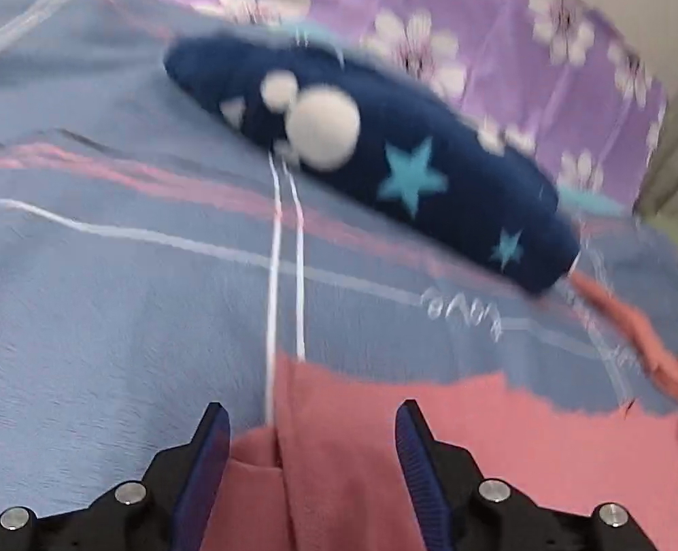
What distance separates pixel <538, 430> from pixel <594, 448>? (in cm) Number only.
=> 6.0
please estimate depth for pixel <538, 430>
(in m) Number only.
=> 0.210
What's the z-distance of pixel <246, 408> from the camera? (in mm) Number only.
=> 152
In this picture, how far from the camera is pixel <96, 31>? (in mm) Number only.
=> 332
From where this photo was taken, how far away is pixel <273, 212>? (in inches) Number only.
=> 9.5
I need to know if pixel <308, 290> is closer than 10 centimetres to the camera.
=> no
